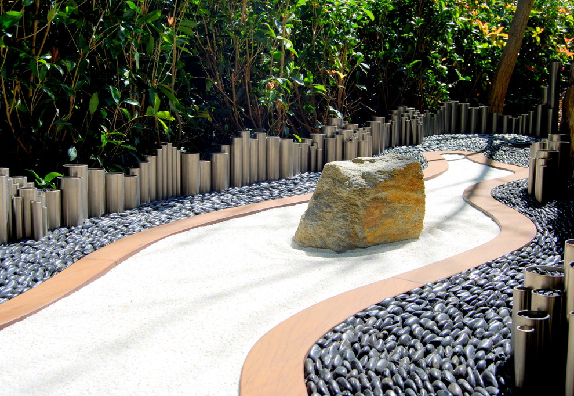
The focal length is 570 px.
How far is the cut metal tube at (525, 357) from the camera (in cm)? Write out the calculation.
Edge pixels: (525, 325), (525, 389)
Real size ≈ 20.8 cm
Size in the image = 389 − 325 = 64 px
Distance = focal length × real size ÷ size in the image = 570 × 20.8 ÷ 64 = 185.2 cm
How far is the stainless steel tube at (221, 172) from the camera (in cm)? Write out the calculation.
Edge pixels: (220, 152), (221, 190)
Real size ≈ 34.1 cm
Size in the image = √((221 − 220)² + (190 − 152)²) = 38 px
Distance = focal length × real size ÷ size in the image = 570 × 34.1 ÷ 38 = 511.5 cm
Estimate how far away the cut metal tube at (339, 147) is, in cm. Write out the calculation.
Edge pixels: (339, 134), (339, 160)
Real size ≈ 27.0 cm
Size in the image = 160 − 134 = 26 px
Distance = focal length × real size ÷ size in the image = 570 × 27.0 ÷ 26 = 591.9 cm
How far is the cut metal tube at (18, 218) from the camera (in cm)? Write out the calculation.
Edge pixels: (17, 196), (18, 240)
Real size ≈ 27.5 cm
Size in the image = √((18 − 17)² + (240 − 196)²) = 44 px
Distance = focal length × real size ÷ size in the image = 570 × 27.5 ÷ 44 = 356.2 cm
